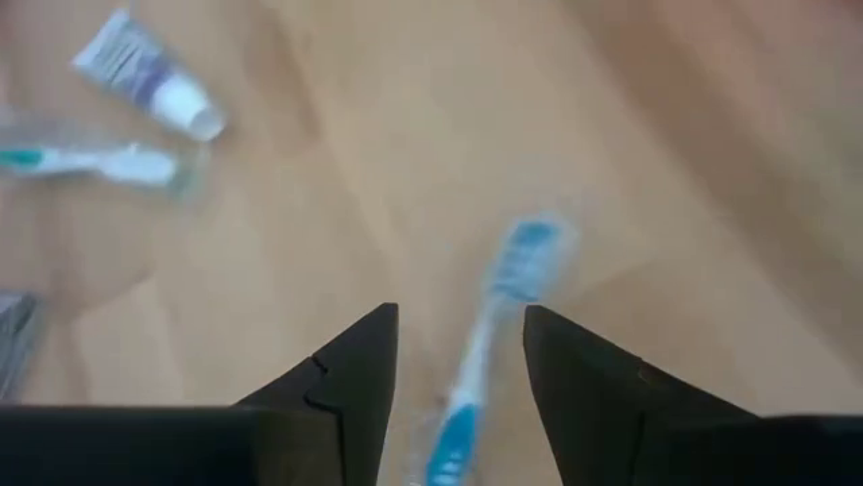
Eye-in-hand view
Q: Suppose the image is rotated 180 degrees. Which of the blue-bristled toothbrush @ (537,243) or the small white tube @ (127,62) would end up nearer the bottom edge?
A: The small white tube.
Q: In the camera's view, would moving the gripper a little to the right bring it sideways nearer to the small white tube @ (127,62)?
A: No.
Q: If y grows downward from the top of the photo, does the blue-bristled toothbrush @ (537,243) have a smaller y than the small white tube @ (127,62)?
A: No.
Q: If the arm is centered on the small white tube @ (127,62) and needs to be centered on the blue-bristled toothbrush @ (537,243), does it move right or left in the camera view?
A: Right.
